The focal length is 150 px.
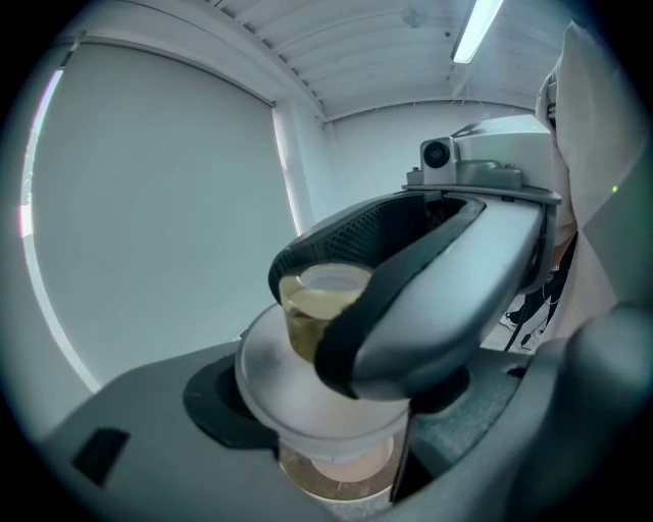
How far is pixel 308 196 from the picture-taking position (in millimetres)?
1426

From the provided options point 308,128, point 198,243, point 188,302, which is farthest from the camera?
point 308,128

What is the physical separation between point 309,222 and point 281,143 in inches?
34.89

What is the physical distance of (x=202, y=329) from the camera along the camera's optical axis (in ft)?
2.09

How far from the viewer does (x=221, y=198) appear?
2.607ft

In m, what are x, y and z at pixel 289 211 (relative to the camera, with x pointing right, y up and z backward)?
(-0.380, 0.470, -1.441)

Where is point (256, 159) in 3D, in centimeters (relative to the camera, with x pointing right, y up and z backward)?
(-57.5, 80.5, -104.6)

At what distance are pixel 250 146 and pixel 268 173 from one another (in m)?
0.28

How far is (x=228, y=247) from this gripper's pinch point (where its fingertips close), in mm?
960

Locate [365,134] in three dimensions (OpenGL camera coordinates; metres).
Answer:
(0.557, 1.880, -1.897)

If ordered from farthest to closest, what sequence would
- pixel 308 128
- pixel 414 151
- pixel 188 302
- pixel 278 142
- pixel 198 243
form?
pixel 414 151 > pixel 308 128 > pixel 278 142 > pixel 198 243 > pixel 188 302

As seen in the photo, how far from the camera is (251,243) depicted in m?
1.01

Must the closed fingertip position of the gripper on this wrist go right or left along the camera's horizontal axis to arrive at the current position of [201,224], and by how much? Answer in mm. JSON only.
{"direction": "left", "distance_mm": 688}

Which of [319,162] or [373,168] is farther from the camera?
[373,168]

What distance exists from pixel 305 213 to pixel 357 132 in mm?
1668

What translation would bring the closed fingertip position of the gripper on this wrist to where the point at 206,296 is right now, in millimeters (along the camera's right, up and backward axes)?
(-658, -142, -579)

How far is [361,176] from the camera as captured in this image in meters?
2.13

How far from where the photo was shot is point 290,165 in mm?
1371

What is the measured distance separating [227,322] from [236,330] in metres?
0.09

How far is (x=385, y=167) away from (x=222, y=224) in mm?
2209

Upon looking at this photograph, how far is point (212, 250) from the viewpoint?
0.74 metres

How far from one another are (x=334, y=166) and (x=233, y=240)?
198.6 centimetres

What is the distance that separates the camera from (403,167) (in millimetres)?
1923

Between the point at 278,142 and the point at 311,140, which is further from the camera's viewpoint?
the point at 311,140

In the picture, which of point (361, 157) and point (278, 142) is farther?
point (361, 157)

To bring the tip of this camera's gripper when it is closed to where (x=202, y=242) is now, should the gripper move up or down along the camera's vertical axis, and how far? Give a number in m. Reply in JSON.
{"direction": "up", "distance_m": 0.147}

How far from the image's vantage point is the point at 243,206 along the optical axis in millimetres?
952
